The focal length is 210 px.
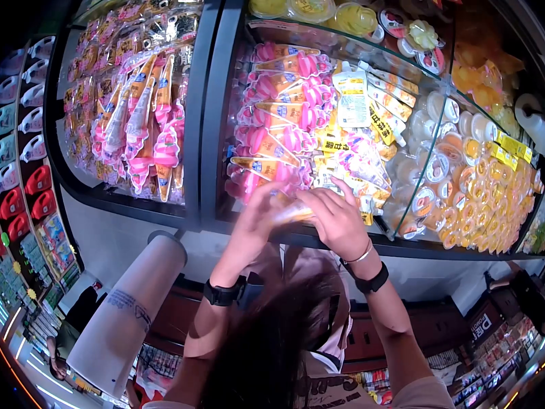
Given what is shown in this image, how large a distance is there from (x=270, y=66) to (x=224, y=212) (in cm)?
32.8

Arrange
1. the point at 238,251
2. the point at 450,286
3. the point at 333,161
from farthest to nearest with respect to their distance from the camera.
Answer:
the point at 450,286 > the point at 333,161 > the point at 238,251

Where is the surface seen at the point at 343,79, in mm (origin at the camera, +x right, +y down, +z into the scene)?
(139, -253, 348)

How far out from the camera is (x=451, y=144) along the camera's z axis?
30.6 cm

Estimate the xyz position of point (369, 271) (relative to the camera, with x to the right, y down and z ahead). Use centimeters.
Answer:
(15.4, 10.7, 29.6)

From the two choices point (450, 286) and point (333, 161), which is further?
point (450, 286)

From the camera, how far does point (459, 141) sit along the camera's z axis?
297 millimetres

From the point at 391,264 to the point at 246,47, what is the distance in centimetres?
156.2

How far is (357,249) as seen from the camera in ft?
0.98

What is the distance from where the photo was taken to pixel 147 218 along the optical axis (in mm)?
409

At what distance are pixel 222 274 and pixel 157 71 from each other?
0.38 m

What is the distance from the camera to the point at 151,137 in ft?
1.10

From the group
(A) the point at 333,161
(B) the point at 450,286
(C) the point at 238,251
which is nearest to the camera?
(C) the point at 238,251

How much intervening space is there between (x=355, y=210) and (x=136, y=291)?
356 mm

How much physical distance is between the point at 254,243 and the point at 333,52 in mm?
440

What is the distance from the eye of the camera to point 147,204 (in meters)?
0.41

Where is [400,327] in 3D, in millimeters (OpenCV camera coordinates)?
(235, 227, 283)

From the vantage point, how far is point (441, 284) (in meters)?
1.70

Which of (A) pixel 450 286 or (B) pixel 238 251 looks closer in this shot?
(B) pixel 238 251

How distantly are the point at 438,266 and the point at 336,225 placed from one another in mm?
1996

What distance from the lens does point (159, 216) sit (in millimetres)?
400

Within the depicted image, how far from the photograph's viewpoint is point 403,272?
1.46 m

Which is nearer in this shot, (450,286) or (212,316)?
(212,316)
